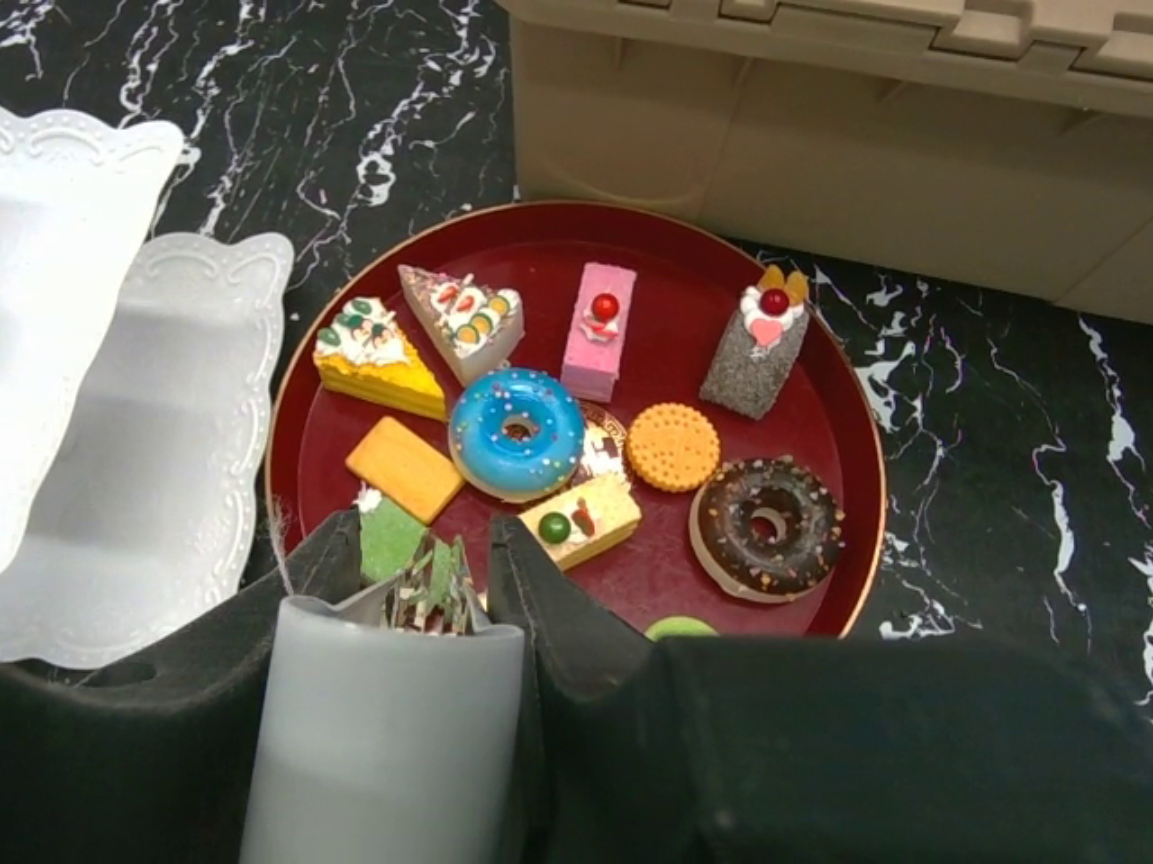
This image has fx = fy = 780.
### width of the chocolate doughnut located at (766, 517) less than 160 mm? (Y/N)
Y

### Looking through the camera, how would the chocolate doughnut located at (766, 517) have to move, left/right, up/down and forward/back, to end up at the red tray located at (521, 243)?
left: 109 mm, up: 152 mm and forward: 92 mm

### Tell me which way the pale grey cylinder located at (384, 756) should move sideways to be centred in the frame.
right

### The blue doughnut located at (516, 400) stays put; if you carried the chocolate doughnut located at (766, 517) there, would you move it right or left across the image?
left

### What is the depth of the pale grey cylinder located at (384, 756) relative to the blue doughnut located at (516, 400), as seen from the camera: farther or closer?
closer

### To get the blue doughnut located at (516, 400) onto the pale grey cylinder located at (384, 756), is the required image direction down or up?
down

